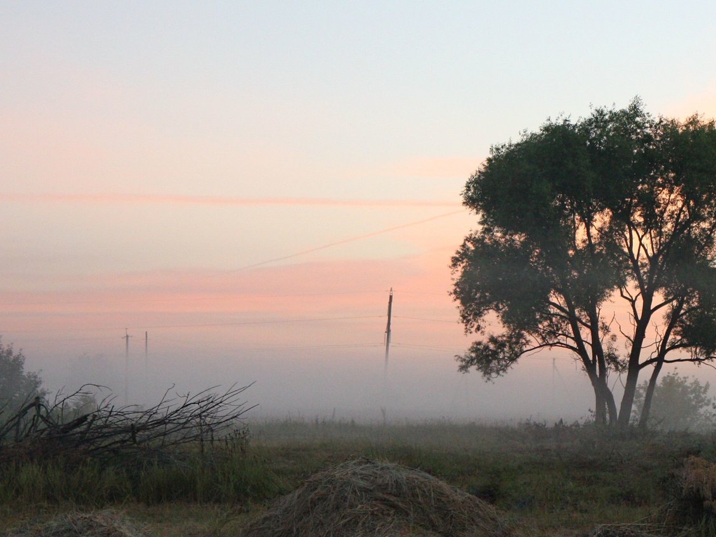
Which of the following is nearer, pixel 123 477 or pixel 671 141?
pixel 123 477

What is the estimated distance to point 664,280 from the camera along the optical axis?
104 feet

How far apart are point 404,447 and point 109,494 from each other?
5.75 metres

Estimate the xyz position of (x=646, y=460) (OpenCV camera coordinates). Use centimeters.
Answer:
(532, 355, 1686)

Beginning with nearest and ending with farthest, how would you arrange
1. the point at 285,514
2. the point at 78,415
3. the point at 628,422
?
the point at 285,514 < the point at 78,415 < the point at 628,422

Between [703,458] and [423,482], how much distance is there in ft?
18.4

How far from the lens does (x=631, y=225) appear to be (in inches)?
1274

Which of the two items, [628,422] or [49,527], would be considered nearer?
[49,527]

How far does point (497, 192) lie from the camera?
32.6m

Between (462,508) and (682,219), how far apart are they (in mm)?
22892

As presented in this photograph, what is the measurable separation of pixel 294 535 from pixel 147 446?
225 inches

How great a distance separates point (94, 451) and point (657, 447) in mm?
10815

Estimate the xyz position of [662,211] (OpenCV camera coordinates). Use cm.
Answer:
(1056, -200, 3195)

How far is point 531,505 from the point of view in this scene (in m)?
13.7

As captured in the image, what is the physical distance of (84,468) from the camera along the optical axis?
1503 cm

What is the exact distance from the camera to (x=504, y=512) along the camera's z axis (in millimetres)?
13149

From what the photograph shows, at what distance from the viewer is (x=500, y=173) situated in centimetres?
3255

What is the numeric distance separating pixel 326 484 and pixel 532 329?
886 inches

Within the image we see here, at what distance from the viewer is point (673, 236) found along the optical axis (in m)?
31.9

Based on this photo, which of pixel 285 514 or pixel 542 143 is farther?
pixel 542 143

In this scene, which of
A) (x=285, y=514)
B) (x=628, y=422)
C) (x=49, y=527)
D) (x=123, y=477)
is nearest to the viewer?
(x=49, y=527)

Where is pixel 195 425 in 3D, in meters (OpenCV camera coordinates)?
(-2.64, 2.61, 16.06)

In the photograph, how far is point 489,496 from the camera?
14.7 meters
